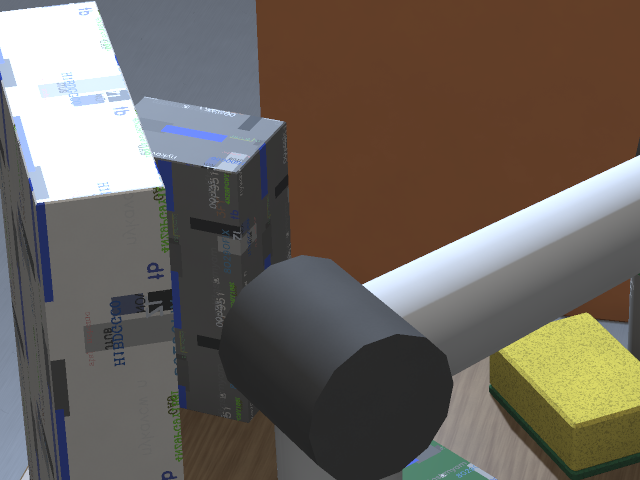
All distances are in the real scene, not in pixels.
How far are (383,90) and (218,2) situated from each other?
2.915 ft

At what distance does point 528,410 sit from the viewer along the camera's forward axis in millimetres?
1480

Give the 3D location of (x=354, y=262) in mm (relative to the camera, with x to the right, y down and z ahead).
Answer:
(39, 26, 2918)

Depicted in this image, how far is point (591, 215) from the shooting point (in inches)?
44.67

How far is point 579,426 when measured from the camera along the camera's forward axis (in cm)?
143.0

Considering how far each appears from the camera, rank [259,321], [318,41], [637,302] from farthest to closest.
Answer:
[318,41] > [637,302] > [259,321]

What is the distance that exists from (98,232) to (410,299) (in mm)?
194

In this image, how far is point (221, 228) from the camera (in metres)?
1.446

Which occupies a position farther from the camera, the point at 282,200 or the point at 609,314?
the point at 609,314

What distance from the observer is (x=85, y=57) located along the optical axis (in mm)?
1260

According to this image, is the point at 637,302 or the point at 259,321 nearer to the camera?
the point at 259,321

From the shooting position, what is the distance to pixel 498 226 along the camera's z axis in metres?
1.099

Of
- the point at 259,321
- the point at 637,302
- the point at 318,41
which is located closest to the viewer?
the point at 259,321

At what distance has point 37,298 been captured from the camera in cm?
120.0

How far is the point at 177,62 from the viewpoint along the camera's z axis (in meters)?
3.480

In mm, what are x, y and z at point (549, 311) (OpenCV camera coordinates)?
(98, 30, 1095)

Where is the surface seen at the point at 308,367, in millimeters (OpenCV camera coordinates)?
(-4, 47, 957)

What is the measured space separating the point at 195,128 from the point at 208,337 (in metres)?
0.122

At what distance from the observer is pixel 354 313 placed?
3.177 feet

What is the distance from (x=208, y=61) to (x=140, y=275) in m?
2.333

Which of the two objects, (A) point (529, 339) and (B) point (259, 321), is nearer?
(B) point (259, 321)

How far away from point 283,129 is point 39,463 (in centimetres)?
25.3

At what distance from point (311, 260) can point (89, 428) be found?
23.3cm
